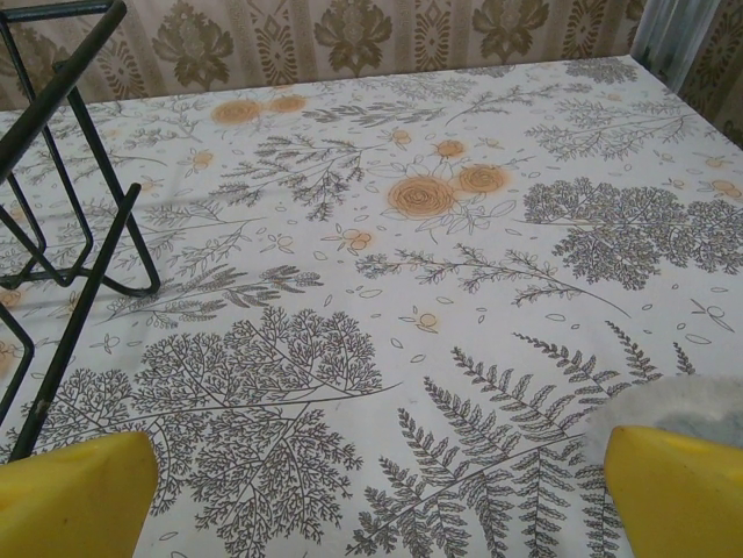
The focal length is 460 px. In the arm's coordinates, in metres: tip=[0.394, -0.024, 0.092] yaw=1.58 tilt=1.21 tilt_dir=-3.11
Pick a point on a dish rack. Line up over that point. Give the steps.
Dish rack: at (29, 127)
Spot straight below the gripper: (392, 551)
Error right in the picture ≈ -0.081 m
Error up in the picture ≈ 0.063 m
Picture right, in the arm's axes = (cos(yaw), sin(yaw)) = (cos(1.58), sin(1.58)) = (-0.009, 1.000)
Picture up, in the arm's axes = (-sin(yaw), cos(yaw)) = (-1.000, -0.009)
Move = error right × picture right + error up × picture up = -0.081 × (-0.009, 1.000) + 0.063 × (-1.000, -0.009) = (-0.062, -0.082) m
New position = tip + move = (0.394, -0.024) + (-0.062, -0.082) = (0.332, -0.106) m
Distance to move = √((-0.062)² + (-0.082)²) = 0.103 m
Lined up before moving (within 0.02 m)? 0.103 ≥ 0.02, so no
